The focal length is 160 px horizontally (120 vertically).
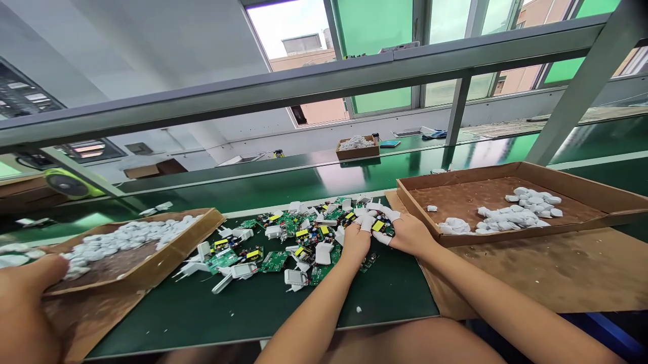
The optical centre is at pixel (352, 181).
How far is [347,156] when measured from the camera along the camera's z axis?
94.3 centimetres

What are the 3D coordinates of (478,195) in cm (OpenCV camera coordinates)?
(35.5, 5.2, 44.6)

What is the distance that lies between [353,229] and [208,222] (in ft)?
1.59

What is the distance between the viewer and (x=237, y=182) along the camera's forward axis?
2249mm

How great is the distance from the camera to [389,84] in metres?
0.56

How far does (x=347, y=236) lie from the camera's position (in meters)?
0.28

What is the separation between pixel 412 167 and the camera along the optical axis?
3.04 m

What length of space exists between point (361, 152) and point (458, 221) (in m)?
0.69

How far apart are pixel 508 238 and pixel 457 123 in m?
0.77

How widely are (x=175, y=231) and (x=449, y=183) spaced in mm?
892

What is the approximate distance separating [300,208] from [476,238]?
1.384 feet

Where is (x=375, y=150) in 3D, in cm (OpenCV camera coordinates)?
(13.6, -24.4, 92.1)

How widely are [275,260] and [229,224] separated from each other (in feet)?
1.08

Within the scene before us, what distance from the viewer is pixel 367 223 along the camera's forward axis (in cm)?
29.0

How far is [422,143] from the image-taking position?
1035 mm

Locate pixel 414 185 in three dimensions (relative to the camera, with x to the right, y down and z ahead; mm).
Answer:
(198, 16, 507)

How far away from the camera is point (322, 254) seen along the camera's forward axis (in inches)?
12.13

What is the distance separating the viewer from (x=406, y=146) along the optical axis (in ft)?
3.34
